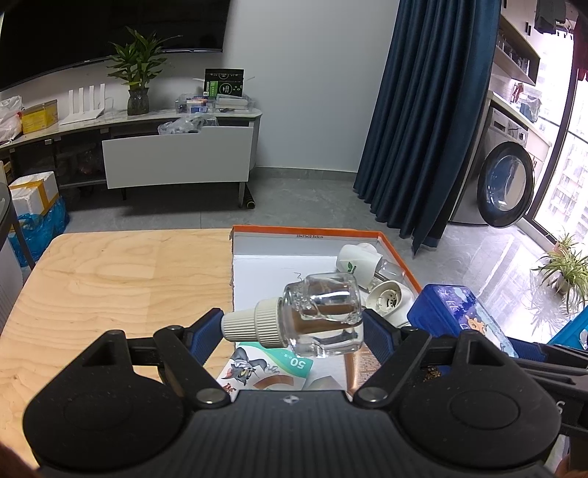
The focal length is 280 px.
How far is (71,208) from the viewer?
105.1cm

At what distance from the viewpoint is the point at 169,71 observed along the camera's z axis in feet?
3.478

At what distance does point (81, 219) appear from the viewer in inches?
39.36

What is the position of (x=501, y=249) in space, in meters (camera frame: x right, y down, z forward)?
(1.419, -0.008, 1.473)

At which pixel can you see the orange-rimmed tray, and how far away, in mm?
[305, 232], 385 mm

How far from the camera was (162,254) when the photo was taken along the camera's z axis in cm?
36.4

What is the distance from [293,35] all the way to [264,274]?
134.9 cm

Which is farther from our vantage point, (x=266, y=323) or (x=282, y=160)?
(x=282, y=160)

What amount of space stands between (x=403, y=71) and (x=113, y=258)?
142.3 cm

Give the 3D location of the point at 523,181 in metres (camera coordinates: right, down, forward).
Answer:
(1.469, -0.439, 1.244)

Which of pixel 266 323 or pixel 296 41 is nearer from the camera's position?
pixel 266 323

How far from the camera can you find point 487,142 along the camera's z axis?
1227mm

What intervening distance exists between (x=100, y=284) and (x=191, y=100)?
1046mm

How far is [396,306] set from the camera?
0.932 ft

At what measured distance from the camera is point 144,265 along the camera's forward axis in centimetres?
34.0

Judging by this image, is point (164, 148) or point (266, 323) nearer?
point (266, 323)

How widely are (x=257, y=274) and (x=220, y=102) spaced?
3.488 ft

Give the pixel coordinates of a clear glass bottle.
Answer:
(322, 318)

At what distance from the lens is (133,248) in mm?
364
